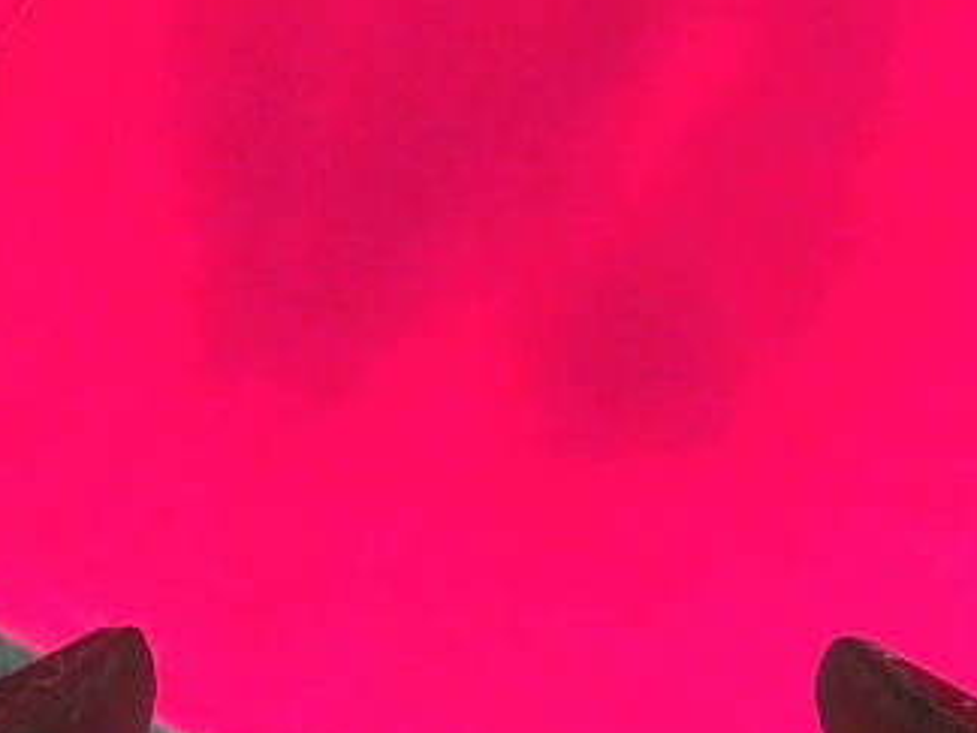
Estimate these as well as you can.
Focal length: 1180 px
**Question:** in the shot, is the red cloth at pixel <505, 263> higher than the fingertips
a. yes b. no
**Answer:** a

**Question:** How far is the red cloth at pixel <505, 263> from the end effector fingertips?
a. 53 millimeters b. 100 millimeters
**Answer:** a

